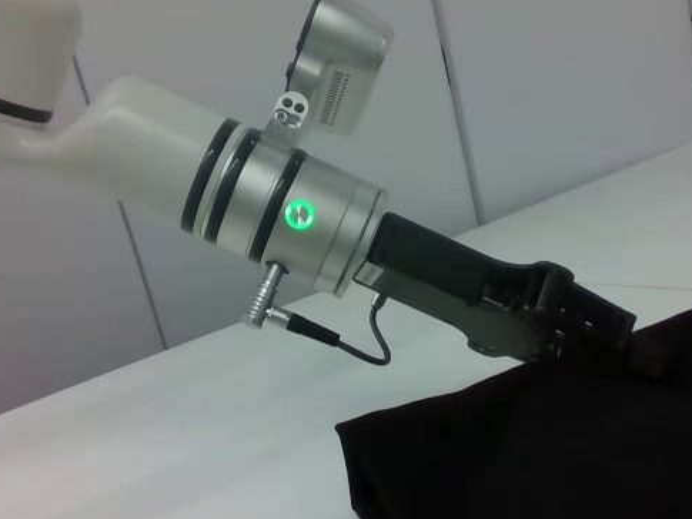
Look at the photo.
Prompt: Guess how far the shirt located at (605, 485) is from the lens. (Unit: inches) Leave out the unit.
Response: 13.7

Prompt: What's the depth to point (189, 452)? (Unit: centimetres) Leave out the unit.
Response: 53.2

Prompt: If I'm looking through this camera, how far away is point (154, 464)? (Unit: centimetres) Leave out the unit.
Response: 52.8

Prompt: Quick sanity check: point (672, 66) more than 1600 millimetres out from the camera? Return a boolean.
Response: false

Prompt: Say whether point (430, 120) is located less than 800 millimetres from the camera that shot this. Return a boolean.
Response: false

